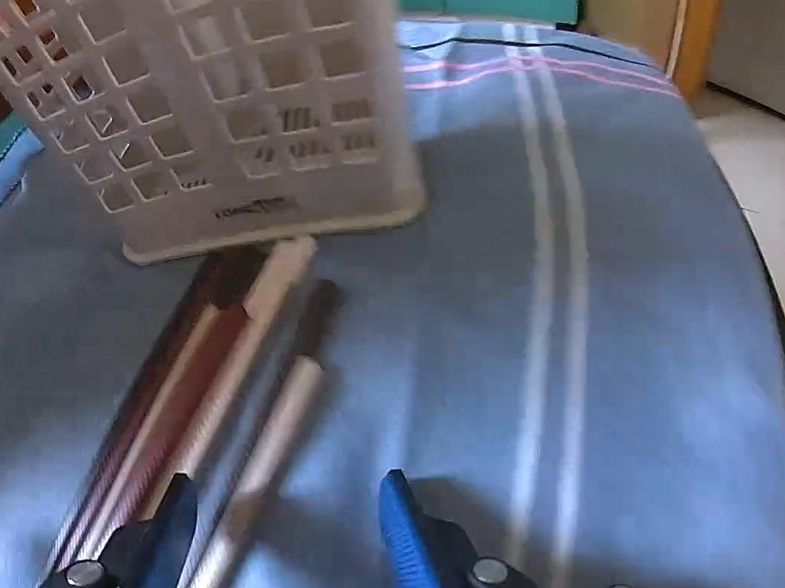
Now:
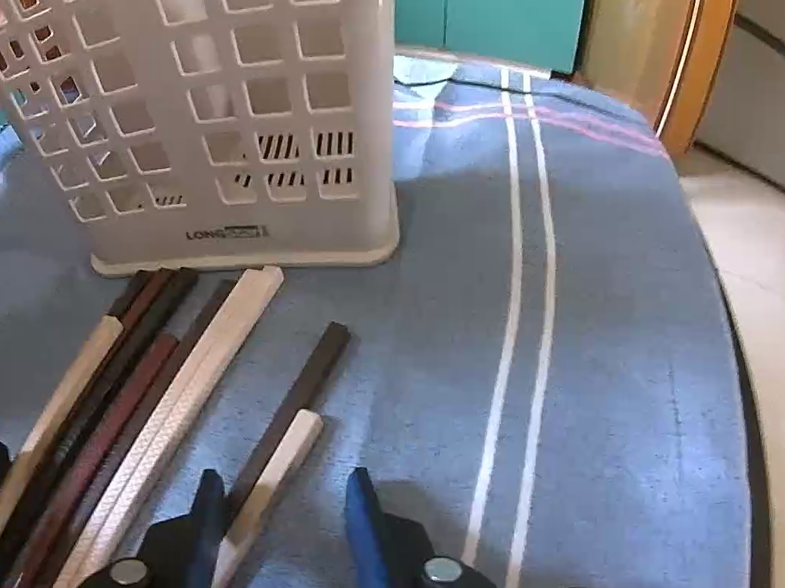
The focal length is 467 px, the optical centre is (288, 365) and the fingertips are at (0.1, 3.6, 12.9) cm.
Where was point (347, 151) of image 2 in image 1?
[364, 115]
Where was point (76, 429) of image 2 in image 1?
[122, 425]
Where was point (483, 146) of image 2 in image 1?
[496, 100]
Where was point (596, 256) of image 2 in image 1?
[620, 201]
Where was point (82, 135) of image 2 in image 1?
[101, 129]
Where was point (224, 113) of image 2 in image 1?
[240, 91]
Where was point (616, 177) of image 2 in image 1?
[631, 120]
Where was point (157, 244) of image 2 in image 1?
[187, 227]
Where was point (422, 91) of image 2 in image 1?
[430, 52]
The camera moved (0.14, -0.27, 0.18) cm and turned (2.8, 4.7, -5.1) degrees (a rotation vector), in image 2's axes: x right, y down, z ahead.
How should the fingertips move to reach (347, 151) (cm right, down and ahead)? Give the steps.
In image 1: (364, 115)
Lens distortion: too large to triangulate
Depth ≈ 13.8 cm
Right of the camera ≈ 1.9 cm
Down from the camera ≈ -6.9 cm
Offset = (right, down, depth) - fingertips = (1.9, -6.9, 13.8) - (0.1, 3.6, 12.9) = (1.8, -10.5, 0.9) cm
Between the fingers? no
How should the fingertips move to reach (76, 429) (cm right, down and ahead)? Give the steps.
In image 1: (122, 425)
Lens distortion: too large to triangulate
Depth ≈ 15.1 cm
Right of the camera ≈ -7.5 cm
Down from the camera ≈ 2.2 cm
Offset = (right, down, depth) - fingertips = (-7.5, 2.2, 15.1) - (0.1, 3.6, 12.9) = (-7.6, -1.4, 2.2) cm
Between the fingers? no
